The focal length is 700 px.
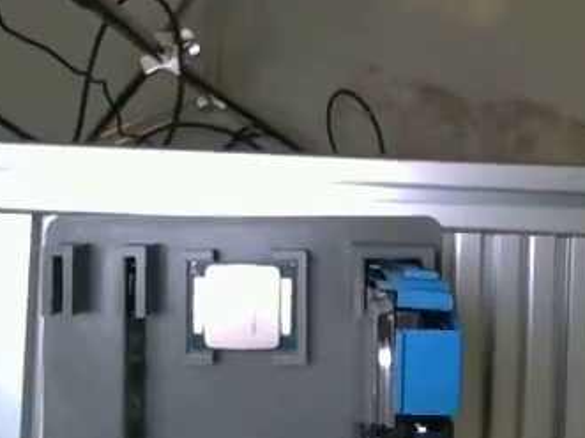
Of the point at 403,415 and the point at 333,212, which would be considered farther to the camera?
the point at 333,212

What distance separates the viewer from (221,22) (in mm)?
1217

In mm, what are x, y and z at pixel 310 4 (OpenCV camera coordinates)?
(32, -378, 1209)

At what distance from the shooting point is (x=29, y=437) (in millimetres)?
384

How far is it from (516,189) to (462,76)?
0.877 metres

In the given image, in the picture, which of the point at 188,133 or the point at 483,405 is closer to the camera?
the point at 483,405

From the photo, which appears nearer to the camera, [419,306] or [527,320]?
[419,306]

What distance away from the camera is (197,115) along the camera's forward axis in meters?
1.176

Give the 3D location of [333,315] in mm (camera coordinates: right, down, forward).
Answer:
(22, 50, 362)

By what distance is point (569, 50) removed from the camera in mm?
1179

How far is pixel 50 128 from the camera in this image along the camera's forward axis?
4.068 ft

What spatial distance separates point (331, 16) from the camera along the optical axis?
1206mm

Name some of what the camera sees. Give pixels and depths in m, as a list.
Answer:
- disk [421,354]: 0.210 m

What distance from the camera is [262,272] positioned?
0.351 meters

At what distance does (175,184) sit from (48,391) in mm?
124

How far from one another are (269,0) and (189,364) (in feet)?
3.167

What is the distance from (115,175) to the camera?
0.378 meters

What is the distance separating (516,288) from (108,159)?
228 millimetres
